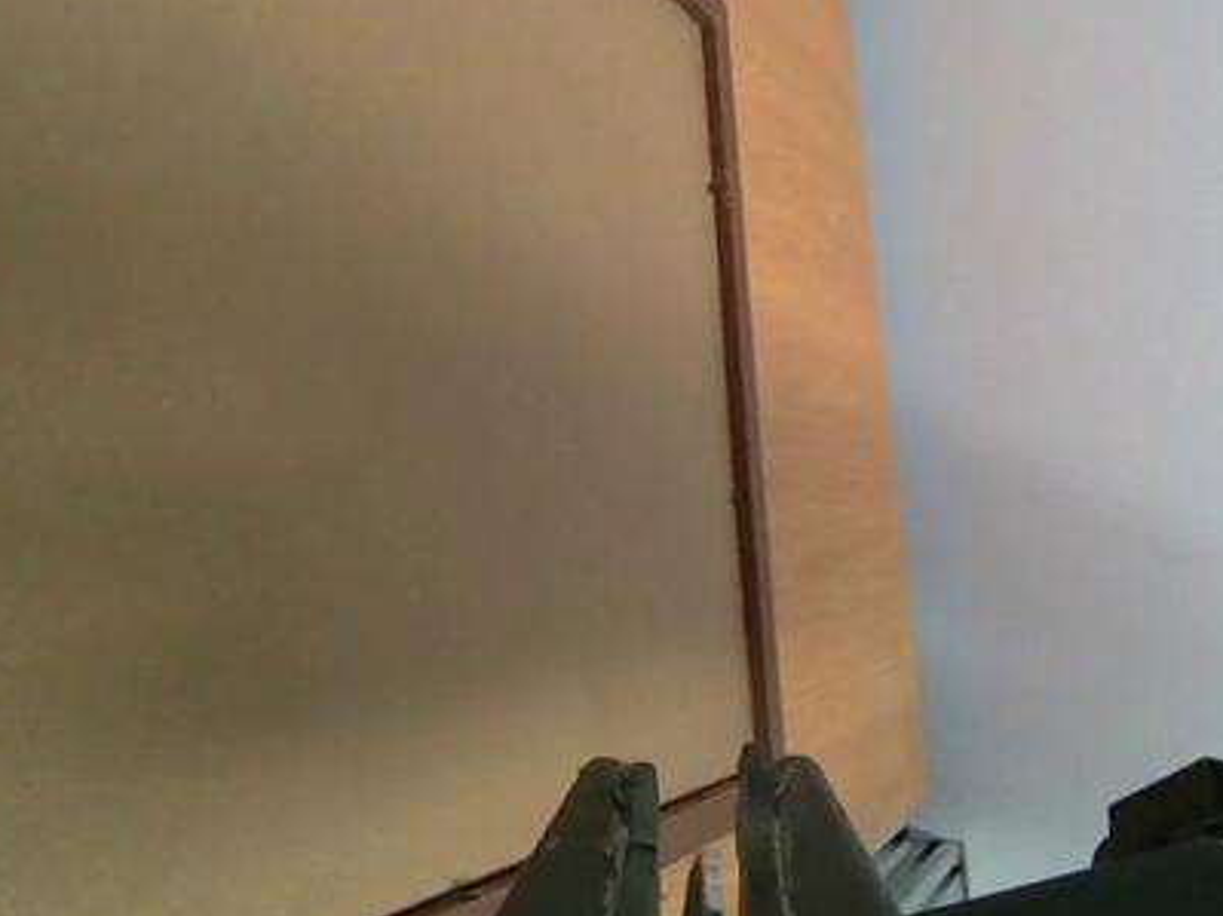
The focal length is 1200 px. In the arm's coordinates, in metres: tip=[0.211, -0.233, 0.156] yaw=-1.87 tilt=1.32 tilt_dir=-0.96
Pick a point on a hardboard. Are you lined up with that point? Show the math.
Hardboard: at (228, 479)
Spot straight below the gripper: left of the picture
Offset right in the picture ≈ 0.079 m
Offset up in the picture ≈ 0.076 m
Picture right, in the arm's axes = (cos(yaw), sin(yaw)) = (cos(-1.87), sin(-1.87)) = (-0.295, -0.956)
Picture up, in the arm's axes = (-sin(yaw), cos(yaw)) = (0.956, -0.295)
Move = offset right * picture right + offset up * picture up = 0.079 * (-0.295, -0.956) + 0.076 * (0.956, -0.295) = (0.049, -0.098) m
New position = tip + move = (0.211, -0.233) + (0.049, -0.098) = (0.260, -0.331) m
Length of the move = sqrt(0.049^2 + (-0.098)^2) = 0.110 m
Lined up (within 0.02 m)? 0.110 >= 0.02, so no
